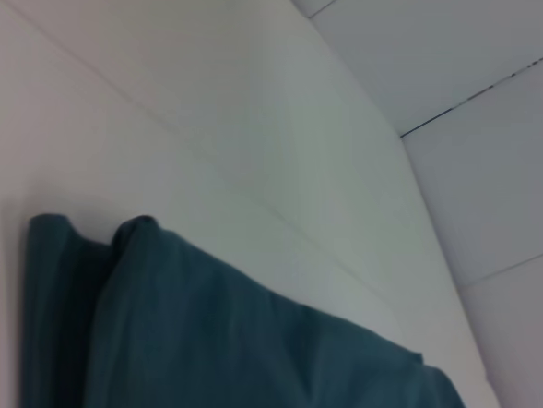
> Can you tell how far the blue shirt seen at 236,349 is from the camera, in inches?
Approximately 13.6 inches
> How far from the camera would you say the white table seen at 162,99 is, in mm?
Approximately 441 millimeters
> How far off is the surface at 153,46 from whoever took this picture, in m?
Approximately 0.470 meters
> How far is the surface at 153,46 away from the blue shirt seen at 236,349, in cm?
Approximately 26.4 centimeters
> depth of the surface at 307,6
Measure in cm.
Approximately 101.1 centimeters
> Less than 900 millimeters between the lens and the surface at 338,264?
Yes
